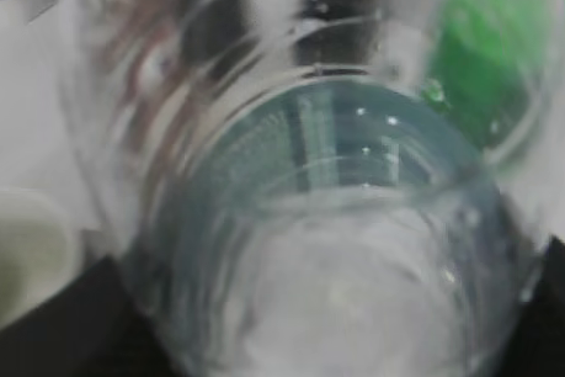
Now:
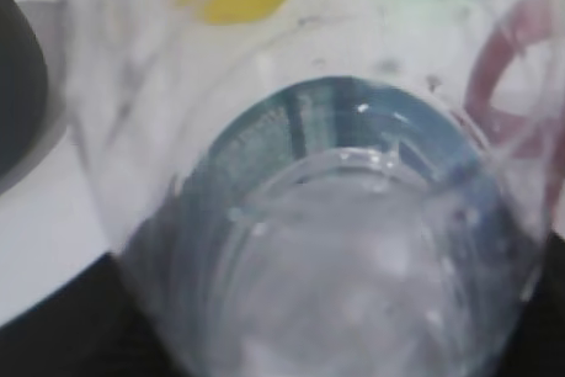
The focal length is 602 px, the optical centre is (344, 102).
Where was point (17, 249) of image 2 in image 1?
out of view
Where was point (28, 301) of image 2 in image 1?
out of view
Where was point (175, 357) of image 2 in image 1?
on the gripper
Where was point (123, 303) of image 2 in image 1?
on the gripper
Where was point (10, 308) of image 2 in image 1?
out of view
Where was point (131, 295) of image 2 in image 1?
on the gripper
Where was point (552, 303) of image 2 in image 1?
on the gripper
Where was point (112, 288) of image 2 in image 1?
on the gripper
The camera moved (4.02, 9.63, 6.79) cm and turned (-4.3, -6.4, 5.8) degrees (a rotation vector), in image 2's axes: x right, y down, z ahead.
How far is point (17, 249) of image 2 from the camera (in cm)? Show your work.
Match in image 1: out of view, so can't triangulate
Estimated depth ≈ 16.4 cm
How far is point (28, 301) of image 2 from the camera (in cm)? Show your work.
Match in image 1: out of view, so can't triangulate
Estimated depth ≈ 15.4 cm
